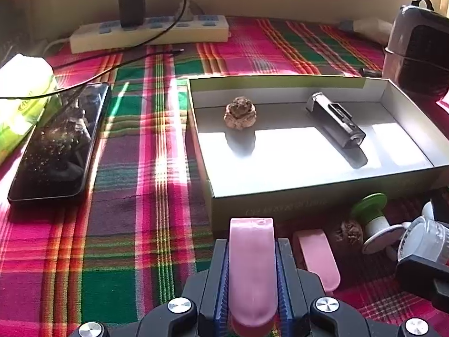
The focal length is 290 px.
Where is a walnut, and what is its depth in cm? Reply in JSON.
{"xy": [240, 113], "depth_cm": 25.1}
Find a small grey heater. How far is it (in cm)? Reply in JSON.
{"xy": [425, 55], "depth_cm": 32.0}
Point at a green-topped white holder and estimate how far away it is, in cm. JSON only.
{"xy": [371, 214], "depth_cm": 19.0}
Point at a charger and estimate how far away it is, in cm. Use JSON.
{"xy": [132, 4], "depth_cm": 36.9}
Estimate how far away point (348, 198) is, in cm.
20.5
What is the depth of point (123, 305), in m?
0.15
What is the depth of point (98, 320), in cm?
14.1
